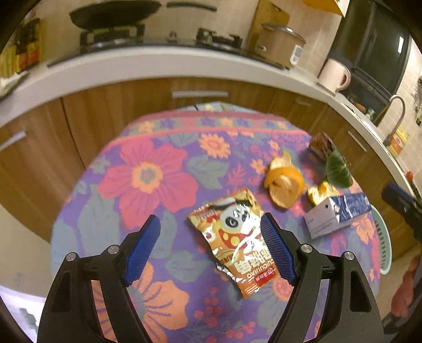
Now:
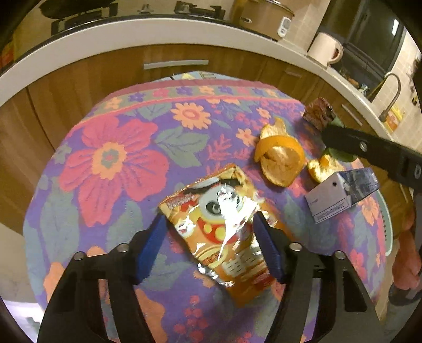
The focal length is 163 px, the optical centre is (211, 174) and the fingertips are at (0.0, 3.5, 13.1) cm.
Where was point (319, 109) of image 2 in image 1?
[321, 142]
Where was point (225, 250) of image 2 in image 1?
[237, 253]
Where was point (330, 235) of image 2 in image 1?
[323, 249]
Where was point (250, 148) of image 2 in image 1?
[261, 176]
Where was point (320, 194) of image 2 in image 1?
[315, 215]
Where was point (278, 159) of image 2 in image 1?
[283, 186]
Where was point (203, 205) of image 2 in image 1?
[223, 219]
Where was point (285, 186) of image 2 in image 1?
[287, 207]
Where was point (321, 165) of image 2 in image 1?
[320, 190]
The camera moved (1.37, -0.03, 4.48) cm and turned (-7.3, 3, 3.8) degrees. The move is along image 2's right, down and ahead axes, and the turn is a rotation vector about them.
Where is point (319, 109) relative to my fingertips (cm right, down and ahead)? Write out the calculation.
Match in image 1: (321, 142)
Lens distortion: too large to triangulate
Depth by eye: about 20.1 cm
Right of the camera: about 17.2 cm
Down from the camera: about -10.3 cm
Offset = (right, down, depth) - fingertips = (17.2, -10.3, 20.1) - (0.0, 3.5, 13.1) = (17.2, -13.8, 7.0) cm
Between the fingers? no
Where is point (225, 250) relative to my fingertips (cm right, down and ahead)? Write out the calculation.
Match in image 1: (237, 253)
Lens distortion: too large to triangulate
Depth by eye: about 11.2 cm
Right of the camera: about 1.1 cm
Down from the camera: about 5.7 cm
Offset = (right, down, depth) - fingertips = (1.1, 5.7, 11.2) - (0.0, 3.5, 13.1) = (1.1, 2.2, -1.9) cm
Between the fingers? maybe
